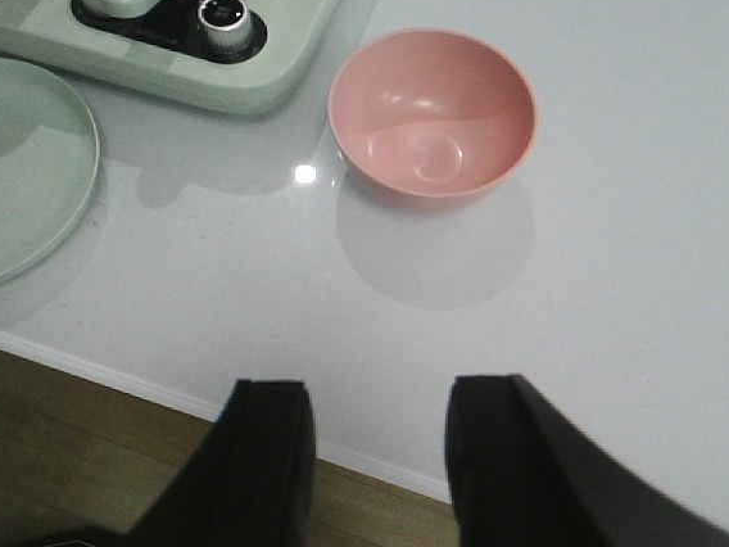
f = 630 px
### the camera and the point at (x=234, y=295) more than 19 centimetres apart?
Yep.

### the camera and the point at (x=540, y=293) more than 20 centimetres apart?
Yep.

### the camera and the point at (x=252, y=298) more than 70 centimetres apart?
Nope.

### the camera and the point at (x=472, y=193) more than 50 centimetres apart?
Nope.

